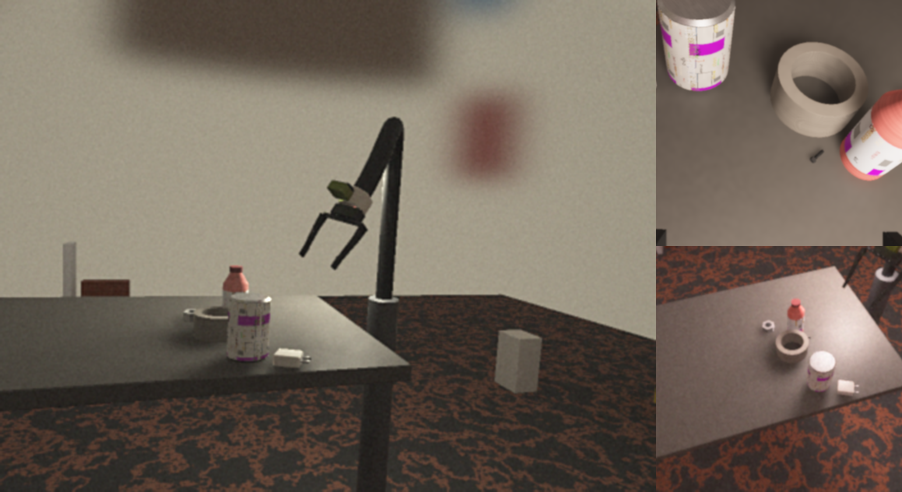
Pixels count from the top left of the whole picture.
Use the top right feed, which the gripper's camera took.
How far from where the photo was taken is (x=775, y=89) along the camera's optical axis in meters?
0.35

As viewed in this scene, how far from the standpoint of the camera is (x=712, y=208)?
295 millimetres

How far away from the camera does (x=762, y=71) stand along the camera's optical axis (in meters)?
0.39

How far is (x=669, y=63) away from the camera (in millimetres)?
327

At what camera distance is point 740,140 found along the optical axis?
1.102 feet

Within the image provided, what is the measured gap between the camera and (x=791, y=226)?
0.30 m

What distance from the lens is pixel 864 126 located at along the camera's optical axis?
0.30m

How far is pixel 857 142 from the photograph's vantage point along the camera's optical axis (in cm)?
31.2

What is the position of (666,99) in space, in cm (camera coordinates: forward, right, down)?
(34.0, -13.0, -2.6)
